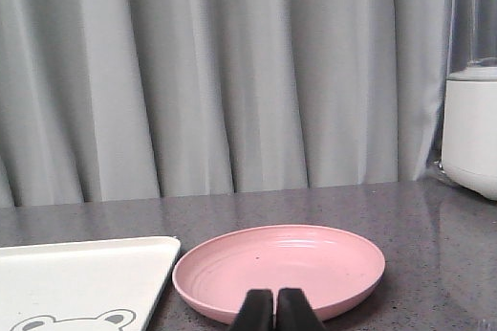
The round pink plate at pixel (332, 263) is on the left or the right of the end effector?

right

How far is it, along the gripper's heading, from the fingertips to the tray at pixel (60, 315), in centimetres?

26.8

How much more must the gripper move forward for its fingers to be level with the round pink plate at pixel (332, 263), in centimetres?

33.3

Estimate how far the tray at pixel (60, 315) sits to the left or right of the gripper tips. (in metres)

left 0.191

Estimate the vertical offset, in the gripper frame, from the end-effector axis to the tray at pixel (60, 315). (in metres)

down 0.176

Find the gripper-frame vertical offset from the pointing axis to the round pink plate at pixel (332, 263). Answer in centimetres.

down 16.1

